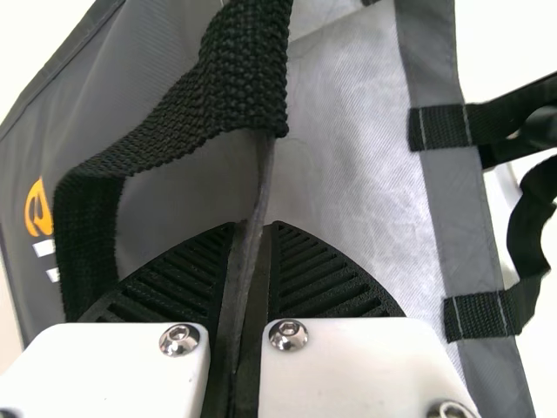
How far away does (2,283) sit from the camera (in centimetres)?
36.8

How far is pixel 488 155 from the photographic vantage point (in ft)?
0.68

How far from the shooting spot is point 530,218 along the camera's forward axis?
0.21 meters

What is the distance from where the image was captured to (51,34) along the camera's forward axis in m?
0.45

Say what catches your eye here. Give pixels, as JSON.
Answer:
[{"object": "looped black handle", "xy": [253, 78]}]

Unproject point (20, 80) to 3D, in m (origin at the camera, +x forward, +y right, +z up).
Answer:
(0.424, -0.324, 0.160)

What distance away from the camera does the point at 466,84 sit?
0.757ft

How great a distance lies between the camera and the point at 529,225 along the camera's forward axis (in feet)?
0.70

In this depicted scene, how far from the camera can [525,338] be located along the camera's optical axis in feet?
0.80

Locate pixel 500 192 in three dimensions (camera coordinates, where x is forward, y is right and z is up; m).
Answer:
(0.217, 0.142, 0.011)

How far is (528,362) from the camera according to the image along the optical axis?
24.5 centimetres
